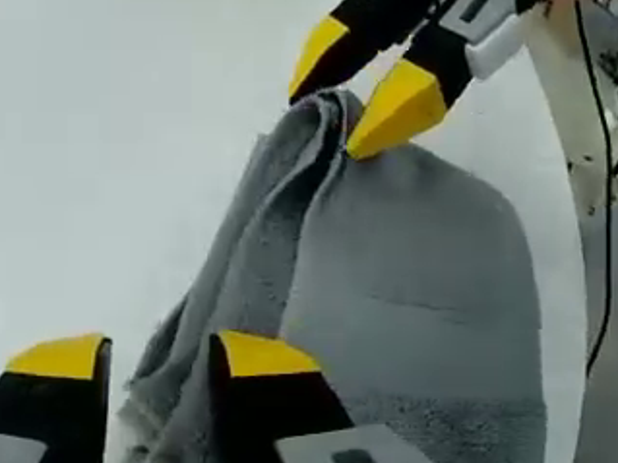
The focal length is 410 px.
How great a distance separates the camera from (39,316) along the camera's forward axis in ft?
0.491

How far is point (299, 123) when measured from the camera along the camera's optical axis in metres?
0.188

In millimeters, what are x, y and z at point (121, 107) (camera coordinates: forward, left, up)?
(239, 121, 80)

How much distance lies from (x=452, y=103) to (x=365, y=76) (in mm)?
207

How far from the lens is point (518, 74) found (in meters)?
0.511

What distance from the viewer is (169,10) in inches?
13.19

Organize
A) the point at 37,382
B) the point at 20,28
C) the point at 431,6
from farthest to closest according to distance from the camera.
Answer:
the point at 20,28, the point at 431,6, the point at 37,382

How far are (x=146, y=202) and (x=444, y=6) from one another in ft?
0.587

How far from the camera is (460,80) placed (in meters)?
0.160

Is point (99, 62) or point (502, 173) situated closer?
point (99, 62)

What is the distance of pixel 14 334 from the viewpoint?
140 mm

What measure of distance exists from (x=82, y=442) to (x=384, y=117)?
0.494 ft

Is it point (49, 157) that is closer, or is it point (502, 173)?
point (49, 157)

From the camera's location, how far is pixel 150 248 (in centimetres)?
18.9

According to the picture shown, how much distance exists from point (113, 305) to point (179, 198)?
0.234 feet

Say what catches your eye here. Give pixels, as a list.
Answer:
- grey towel (425, 279)

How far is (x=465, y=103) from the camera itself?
1.272 ft

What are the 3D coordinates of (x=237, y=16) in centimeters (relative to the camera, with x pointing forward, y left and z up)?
(36.1, 6.2, 21.0)
